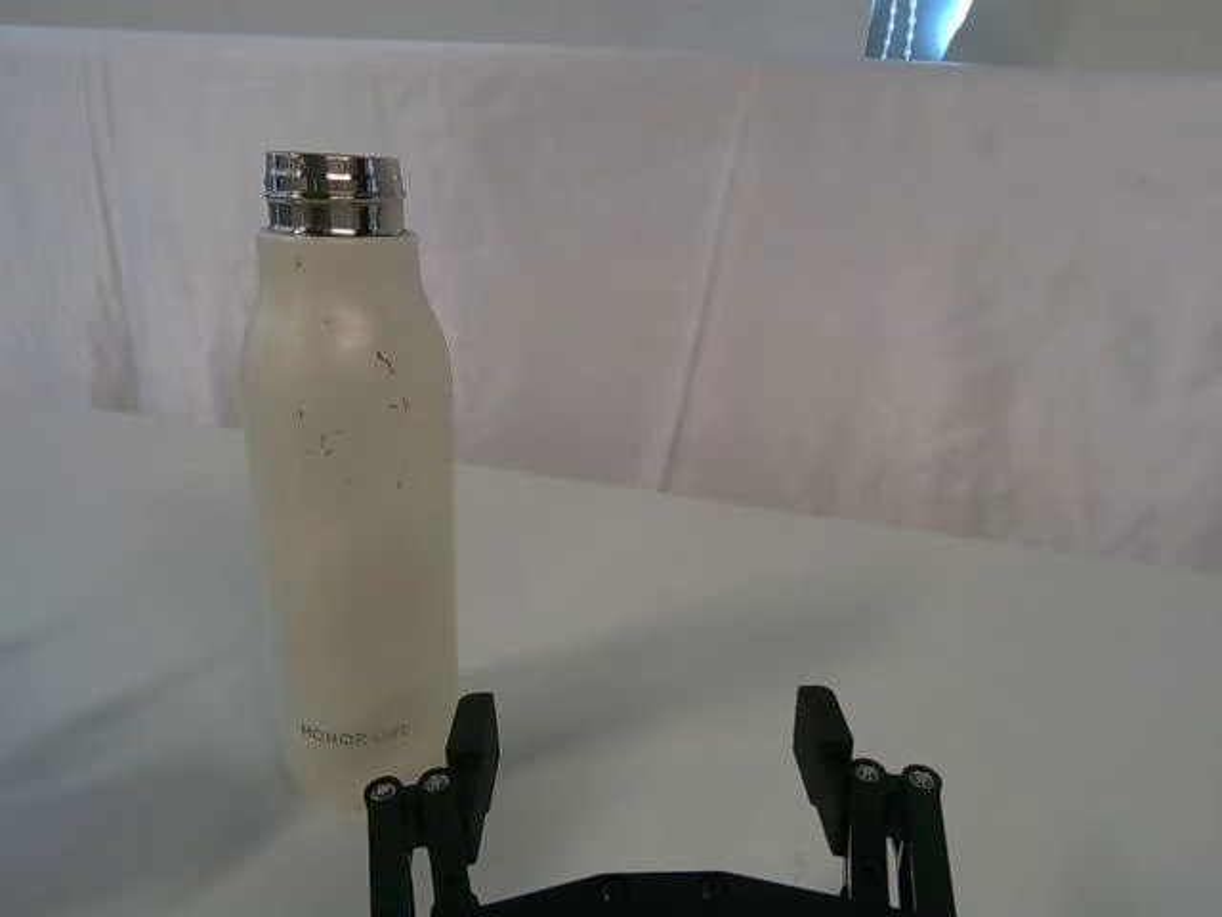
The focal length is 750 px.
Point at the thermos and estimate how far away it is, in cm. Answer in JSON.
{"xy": [354, 480], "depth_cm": 22.5}
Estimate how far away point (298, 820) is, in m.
0.27
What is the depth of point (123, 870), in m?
0.25
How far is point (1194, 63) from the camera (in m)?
0.63
